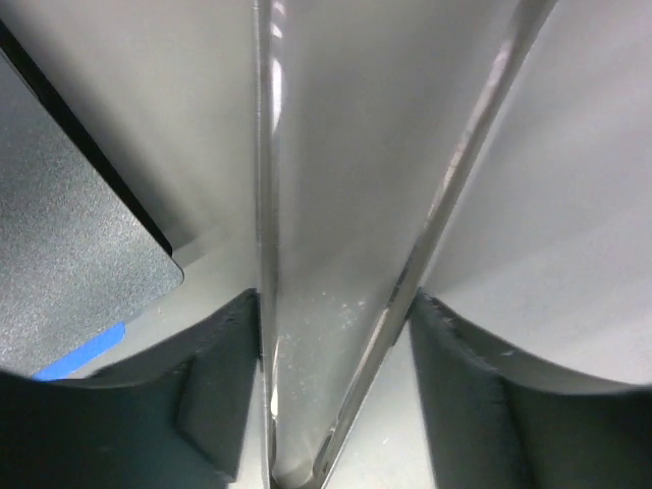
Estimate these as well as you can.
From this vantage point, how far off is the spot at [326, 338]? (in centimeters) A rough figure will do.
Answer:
16 cm.
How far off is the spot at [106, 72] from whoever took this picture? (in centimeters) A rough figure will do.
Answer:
12 cm.
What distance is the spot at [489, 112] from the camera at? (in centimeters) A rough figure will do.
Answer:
13 cm.
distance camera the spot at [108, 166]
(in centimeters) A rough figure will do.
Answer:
13 cm.
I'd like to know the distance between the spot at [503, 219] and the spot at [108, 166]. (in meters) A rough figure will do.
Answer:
0.13 m.
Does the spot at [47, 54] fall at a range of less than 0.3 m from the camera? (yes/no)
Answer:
Yes.
